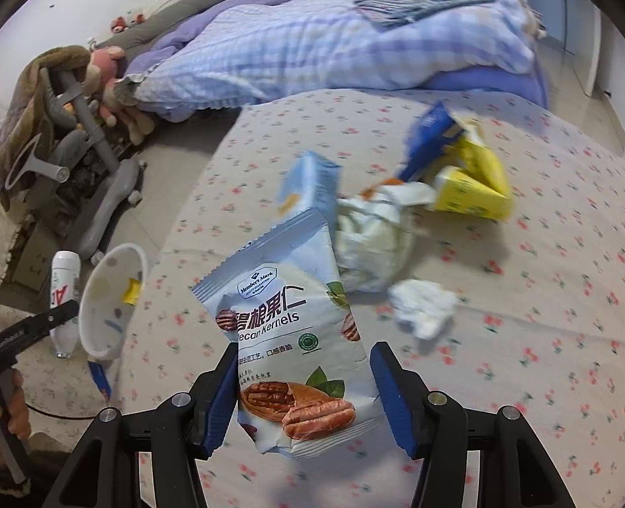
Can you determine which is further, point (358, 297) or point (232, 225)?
point (232, 225)

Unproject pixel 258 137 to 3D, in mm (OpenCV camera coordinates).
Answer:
(-74, -164, 343)

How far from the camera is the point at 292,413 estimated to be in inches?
3.35

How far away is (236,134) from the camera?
38.1 cm

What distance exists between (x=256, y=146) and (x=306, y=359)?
0.306 m

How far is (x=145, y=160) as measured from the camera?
3.985ft

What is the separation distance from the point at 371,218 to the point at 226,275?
0.336 ft

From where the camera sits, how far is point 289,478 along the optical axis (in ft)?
0.432

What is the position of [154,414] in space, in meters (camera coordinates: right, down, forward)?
(-0.048, 0.047, 0.059)

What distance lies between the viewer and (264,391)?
3.54 inches

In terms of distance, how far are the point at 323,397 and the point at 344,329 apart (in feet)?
0.093

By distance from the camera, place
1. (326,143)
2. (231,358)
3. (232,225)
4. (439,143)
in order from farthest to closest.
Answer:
(326,143)
(232,225)
(439,143)
(231,358)

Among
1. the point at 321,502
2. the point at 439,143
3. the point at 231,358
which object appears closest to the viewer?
the point at 231,358

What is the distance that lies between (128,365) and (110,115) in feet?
5.231

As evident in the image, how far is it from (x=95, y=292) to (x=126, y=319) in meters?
0.087

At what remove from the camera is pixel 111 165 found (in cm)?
99.1

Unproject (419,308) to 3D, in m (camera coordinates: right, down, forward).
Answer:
(0.068, 0.034, 0.156)

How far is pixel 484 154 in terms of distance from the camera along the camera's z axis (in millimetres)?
158

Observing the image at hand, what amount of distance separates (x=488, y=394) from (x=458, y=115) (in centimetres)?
30.1

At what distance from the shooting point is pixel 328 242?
118mm

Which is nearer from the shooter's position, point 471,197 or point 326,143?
point 471,197

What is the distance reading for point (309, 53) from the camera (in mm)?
388

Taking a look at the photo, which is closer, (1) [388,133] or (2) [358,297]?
(2) [358,297]
